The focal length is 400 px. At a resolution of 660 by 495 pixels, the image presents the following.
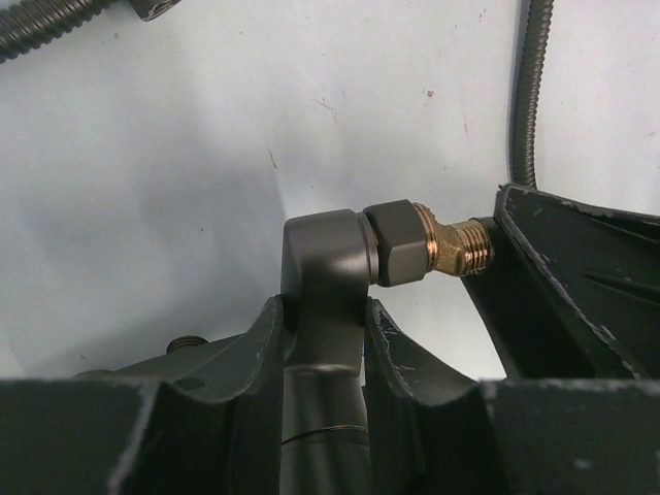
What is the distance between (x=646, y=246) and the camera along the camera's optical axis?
0.436 feet

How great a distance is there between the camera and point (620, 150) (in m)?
0.346

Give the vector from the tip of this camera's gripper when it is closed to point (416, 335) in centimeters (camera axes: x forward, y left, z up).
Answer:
(13.3, -6.0, -4.2)

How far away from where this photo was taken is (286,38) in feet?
0.618

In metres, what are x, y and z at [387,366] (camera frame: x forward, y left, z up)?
(0.084, -0.011, -0.024)

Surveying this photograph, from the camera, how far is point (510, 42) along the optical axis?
0.256m

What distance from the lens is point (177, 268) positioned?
19.1cm

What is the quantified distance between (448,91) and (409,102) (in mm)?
30

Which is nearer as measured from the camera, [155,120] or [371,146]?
[155,120]

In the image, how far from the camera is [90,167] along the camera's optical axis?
16.3cm

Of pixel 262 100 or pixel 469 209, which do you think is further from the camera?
pixel 469 209

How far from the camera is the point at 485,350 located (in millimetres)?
325

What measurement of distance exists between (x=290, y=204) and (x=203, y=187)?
0.045 m

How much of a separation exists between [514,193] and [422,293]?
0.136 m

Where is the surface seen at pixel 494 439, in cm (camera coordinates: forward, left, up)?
(3.2, -1.3, -1.5)

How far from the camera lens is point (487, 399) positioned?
34 mm

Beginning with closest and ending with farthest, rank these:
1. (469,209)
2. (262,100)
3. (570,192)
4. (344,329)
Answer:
(344,329)
(262,100)
(469,209)
(570,192)

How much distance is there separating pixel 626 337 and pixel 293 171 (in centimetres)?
15.5

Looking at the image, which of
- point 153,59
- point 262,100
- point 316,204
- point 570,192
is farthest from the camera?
point 570,192

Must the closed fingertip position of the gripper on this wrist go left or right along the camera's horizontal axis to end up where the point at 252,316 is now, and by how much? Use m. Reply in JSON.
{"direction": "left", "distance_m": 0.042}

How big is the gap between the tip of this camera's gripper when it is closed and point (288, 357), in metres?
0.042

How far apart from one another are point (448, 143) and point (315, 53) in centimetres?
10.3

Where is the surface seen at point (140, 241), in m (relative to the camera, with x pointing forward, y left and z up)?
(0.180, 0.087, 0.004)

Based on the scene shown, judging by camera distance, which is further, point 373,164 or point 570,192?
point 570,192

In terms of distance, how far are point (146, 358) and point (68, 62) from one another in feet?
0.430

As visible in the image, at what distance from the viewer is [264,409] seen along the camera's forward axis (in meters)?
0.076

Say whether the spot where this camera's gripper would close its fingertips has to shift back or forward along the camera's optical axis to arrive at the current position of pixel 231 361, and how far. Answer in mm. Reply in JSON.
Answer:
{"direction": "back", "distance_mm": 62}
